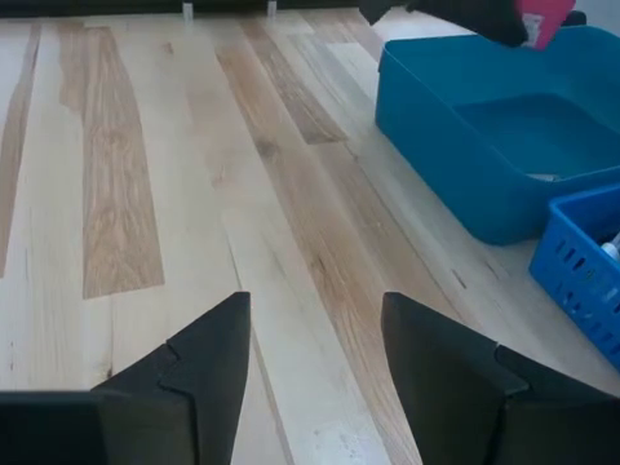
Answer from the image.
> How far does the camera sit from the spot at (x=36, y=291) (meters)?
0.229
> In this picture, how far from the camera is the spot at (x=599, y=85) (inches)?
17.6
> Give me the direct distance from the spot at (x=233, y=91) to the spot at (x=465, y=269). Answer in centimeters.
26.7
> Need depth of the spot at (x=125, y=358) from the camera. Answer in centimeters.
21.1
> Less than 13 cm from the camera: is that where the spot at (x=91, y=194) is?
no
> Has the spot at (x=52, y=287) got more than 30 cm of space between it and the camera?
no
